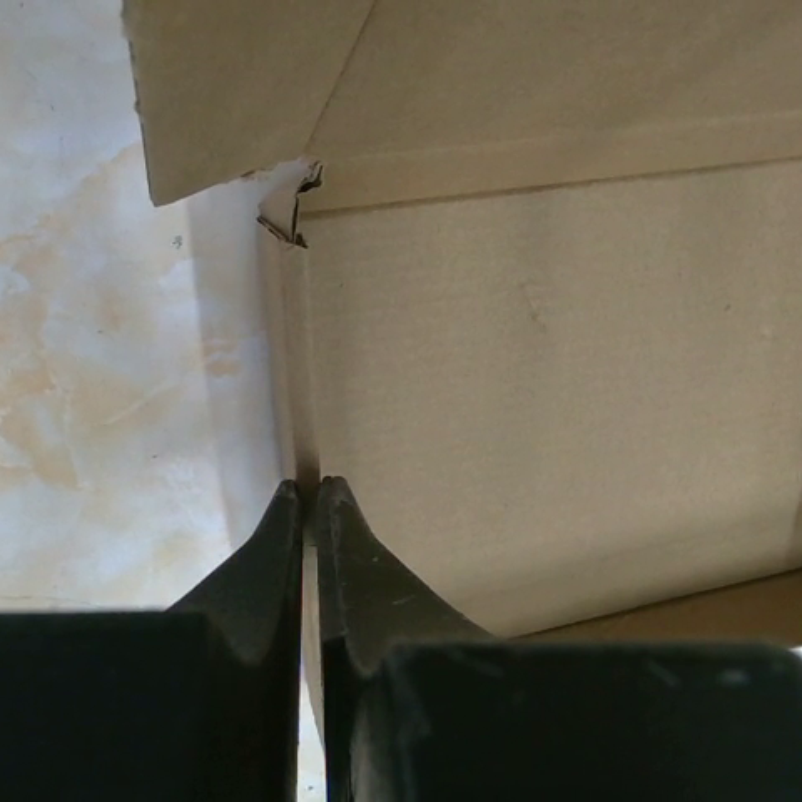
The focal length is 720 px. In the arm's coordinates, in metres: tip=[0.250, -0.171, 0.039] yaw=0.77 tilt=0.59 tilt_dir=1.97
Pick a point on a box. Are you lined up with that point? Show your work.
Box: at (645, 388)
Spot straight below the gripper: (301, 468)
Gap right in the image ≈ 0.095 m
Gap up in the image ≈ 0.009 m
Image right, in the arm's axes = (cos(yaw), sin(yaw)) = (cos(0.77), sin(0.77)) = (0.718, 0.696)
Image up, in the arm's axes = (-sin(yaw), cos(yaw)) = (-0.696, 0.718)
Move = gap right × image right + gap up × image up = 0.095 × (0.718, 0.696) + 0.009 × (-0.696, 0.718) = (0.062, 0.073) m
Goal = tip + move = (0.250, -0.171) + (0.062, 0.073) = (0.312, -0.098) m
Distance to move = √(0.062² + 0.073²) = 0.096 m
Lined up (within 0.02 m)? 0.096 ≥ 0.02, so no
